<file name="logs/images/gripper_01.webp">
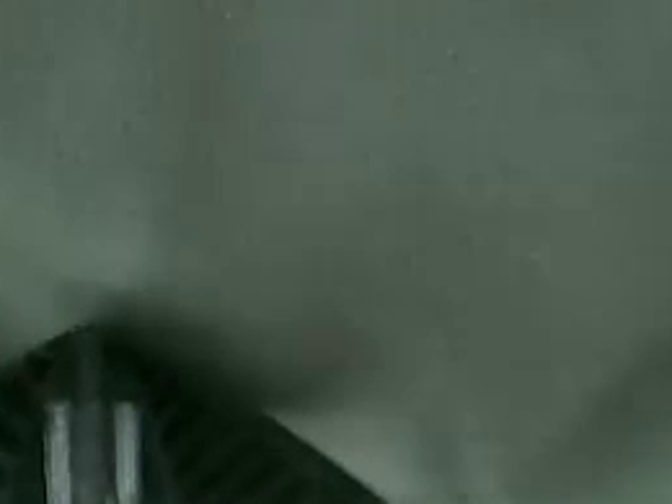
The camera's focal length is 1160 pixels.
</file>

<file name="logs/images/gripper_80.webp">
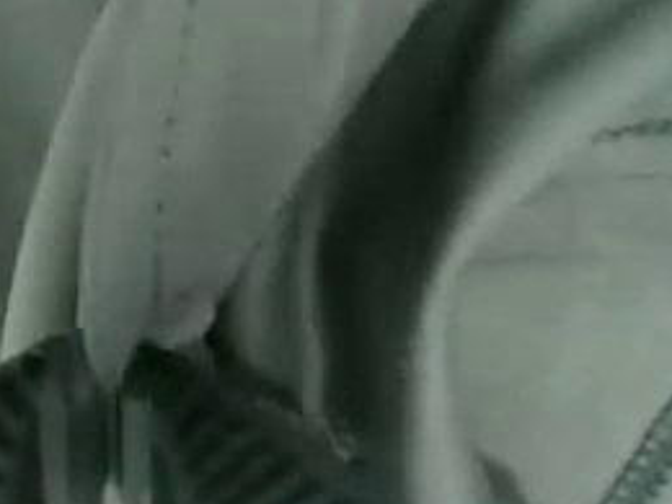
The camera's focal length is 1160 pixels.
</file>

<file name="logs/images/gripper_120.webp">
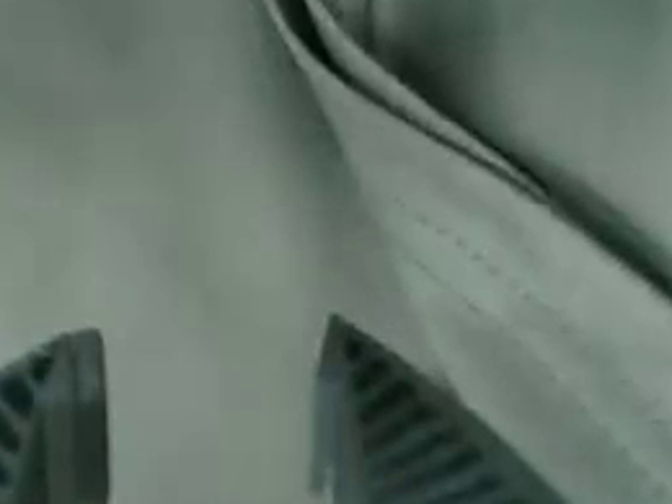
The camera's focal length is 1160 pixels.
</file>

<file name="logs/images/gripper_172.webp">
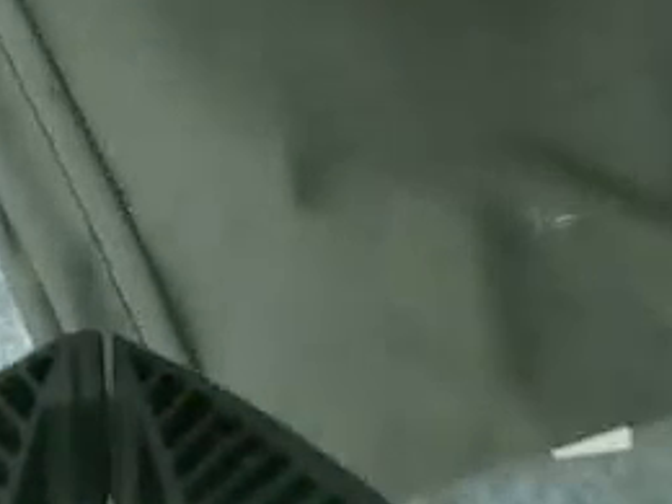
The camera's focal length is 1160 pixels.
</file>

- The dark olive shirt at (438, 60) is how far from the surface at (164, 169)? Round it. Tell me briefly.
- About 5cm.
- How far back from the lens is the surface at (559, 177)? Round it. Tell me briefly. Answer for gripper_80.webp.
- 14cm from the camera.
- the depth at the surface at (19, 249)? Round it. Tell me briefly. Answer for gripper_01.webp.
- Close to 11cm.
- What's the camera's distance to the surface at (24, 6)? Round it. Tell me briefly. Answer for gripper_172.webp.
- I'd say 21cm.
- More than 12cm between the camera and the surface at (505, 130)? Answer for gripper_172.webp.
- yes
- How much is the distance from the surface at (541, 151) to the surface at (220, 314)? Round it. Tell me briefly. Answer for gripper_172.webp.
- It's about 6cm.
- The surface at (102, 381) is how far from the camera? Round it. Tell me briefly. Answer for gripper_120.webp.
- Its depth is about 12cm.
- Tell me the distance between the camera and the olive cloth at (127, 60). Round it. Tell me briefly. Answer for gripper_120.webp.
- Close to 17cm.
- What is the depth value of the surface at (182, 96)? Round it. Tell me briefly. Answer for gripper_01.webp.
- About 11cm from the camera.
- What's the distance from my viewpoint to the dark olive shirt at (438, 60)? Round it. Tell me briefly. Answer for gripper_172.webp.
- 21cm or so.
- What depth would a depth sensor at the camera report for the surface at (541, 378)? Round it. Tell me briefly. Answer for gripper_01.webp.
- That's 12cm.
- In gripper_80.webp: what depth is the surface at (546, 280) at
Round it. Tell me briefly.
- Looks like 15cm.
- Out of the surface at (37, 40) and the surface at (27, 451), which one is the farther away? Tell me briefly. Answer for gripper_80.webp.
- I think the surface at (37, 40).
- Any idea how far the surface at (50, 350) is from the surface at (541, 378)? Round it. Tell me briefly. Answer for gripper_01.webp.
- Around 5cm.
